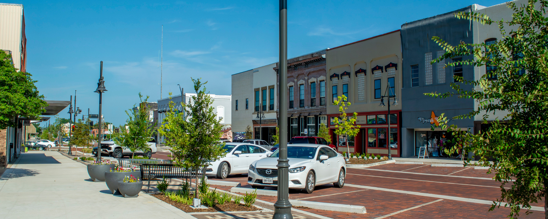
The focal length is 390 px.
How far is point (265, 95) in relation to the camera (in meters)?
45.7

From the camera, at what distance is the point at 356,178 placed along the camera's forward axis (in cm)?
1681

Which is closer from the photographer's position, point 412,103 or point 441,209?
point 441,209

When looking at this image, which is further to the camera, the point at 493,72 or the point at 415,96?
the point at 415,96

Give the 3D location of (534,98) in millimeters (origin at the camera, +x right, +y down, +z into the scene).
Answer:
(3000, -128, 4465)

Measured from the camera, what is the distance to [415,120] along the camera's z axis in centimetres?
2919

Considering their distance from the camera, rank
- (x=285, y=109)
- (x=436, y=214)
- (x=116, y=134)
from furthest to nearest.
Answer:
(x=116, y=134) → (x=436, y=214) → (x=285, y=109)

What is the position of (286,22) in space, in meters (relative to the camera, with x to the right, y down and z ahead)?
(0.23, -1.56, 6.92)

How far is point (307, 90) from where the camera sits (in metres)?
39.7

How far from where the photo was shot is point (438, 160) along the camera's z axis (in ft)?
86.9

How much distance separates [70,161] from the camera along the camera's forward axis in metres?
25.6

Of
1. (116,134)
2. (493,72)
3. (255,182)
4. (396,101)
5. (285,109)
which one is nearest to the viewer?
(493,72)

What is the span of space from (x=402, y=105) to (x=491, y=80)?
2623 cm

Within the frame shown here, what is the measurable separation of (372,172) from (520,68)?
16.2 metres

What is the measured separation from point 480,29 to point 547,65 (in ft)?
79.2

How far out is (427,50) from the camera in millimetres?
28688

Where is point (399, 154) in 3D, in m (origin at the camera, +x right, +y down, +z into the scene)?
(9.82, 3.54, 30.23)

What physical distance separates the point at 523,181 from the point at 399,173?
1553 cm

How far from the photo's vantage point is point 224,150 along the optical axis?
10.2 m

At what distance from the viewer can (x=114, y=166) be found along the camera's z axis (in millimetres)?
13930

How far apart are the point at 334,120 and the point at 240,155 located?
36.9 ft

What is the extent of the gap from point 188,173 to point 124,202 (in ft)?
7.69

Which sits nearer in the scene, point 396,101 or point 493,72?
point 493,72
